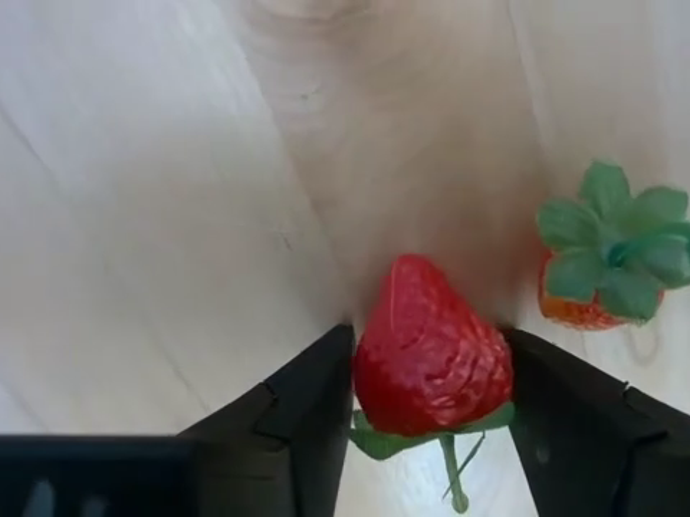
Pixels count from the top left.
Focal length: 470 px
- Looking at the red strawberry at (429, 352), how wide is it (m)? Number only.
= 0.028
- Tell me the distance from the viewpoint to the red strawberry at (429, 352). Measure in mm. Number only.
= 83
